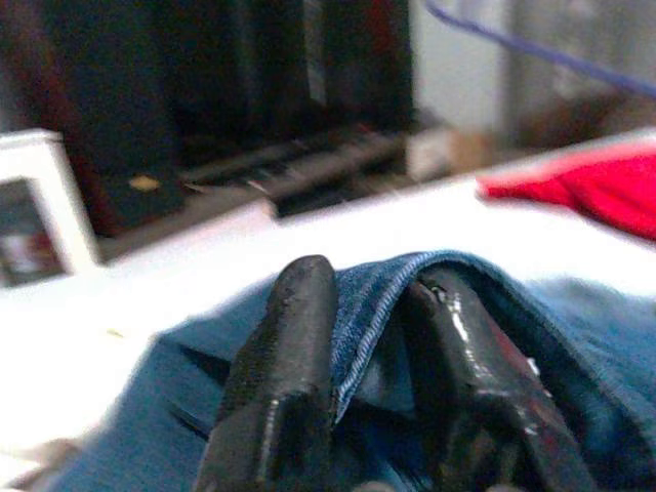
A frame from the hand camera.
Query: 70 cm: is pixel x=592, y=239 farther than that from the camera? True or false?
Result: False.
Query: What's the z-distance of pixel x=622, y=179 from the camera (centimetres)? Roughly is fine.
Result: Pixel x=622, y=179 sits about 50 cm away.
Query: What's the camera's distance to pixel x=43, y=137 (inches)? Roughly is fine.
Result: It's about 34 in away.
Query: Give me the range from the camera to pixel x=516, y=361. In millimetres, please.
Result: Looks like 63 mm.
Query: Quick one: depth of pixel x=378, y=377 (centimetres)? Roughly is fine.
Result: Close to 9 cm.
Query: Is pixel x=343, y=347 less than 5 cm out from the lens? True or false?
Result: False.
